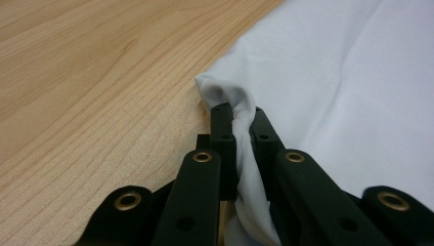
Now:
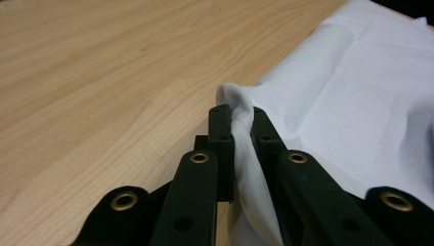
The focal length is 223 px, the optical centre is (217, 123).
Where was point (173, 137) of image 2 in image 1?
[169, 89]
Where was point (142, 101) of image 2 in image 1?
[123, 42]
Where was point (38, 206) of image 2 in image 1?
out of view
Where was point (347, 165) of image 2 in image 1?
[429, 119]
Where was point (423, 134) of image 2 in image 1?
out of view
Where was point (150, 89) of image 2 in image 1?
[134, 26]
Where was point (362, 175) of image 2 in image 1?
out of view
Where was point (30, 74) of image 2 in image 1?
out of view
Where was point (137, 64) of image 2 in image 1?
out of view
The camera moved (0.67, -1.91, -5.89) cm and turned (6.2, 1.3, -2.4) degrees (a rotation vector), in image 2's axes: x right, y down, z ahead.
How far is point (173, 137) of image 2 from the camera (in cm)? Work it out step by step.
Match in image 1: (169, 89)
Lens distortion: small
Corrected for the turn = (169, 89) rotated by (-6.2, -1.3, 2.4) degrees = (165, 111)
Parallax in y = 111 - 137 = -26 px
Pixels from centre = 111 - 123 = -12 px
Depth = (focal length × move down - pixels from centre × move ahead) / parallax = (223 × (-1.91) - (-12) × (-5.89)) / (-26) = (-425.93 - 70.68) / (-26) = -496.61 / (-26) = 19.1 cm
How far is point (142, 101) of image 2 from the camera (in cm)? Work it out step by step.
Match in image 1: (123, 42)
Lens distortion: small
Corrected for the turn = (123, 42) rotated by (-6.2, -1.3, 2.4) degrees = (123, 64)
Parallax in y = 64 - 101 = -37 px
Pixels from centre = 64 - 123 = -59 px
Depth = (focal length × move down - pixels from centre × move ahead) / parallax = (223 × (-1.91) - (-59) × (-5.89)) / (-37) = (-425.93 - 347.51) / (-37) = -773.44 / (-37) = 20.9 cm
